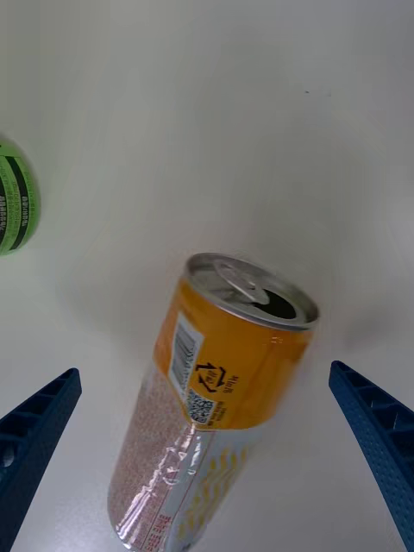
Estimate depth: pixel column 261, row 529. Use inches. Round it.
approx. 8 inches
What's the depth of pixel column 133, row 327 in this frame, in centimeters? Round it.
approx. 18 centimeters
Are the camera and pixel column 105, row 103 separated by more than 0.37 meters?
no
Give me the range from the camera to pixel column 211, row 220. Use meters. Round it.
approx. 0.15 meters
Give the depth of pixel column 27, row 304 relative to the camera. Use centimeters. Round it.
approx. 21 centimeters
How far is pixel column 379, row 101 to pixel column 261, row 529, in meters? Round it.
approx. 0.22 meters
